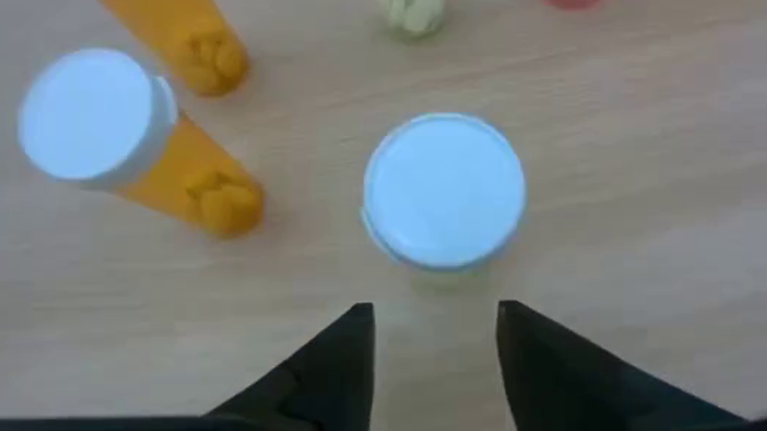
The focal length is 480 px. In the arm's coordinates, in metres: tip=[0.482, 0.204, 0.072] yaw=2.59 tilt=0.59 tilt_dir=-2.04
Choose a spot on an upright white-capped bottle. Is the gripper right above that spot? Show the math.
Upright white-capped bottle: pixel (442, 192)
Going straight down, the gripper lands at: (433, 330)
Error right in the image ≈ 0.000 m
Error up in the image ≈ 0.019 m
Image right, in the arm's axes = (cos(yaw), sin(yaw)) = (cos(2.59), sin(2.59)) = (-0.852, 0.524)
Image up, in the arm's axes = (-sin(yaw), cos(yaw)) = (-0.524, -0.852)
Move = error right × image right + error up × image up = 0.000 × (-0.852, 0.524) + 0.019 × (-0.524, -0.852) = (-0.010, -0.016) m
Target = tip + move = (0.482, 0.204) + (-0.010, -0.016) = (0.472, 0.188) m
Length of the move = √((-0.010)² + (-0.016)²) = 0.019 m
Lined up (within 0.02 m)? 0.019 < 0.02, so yes
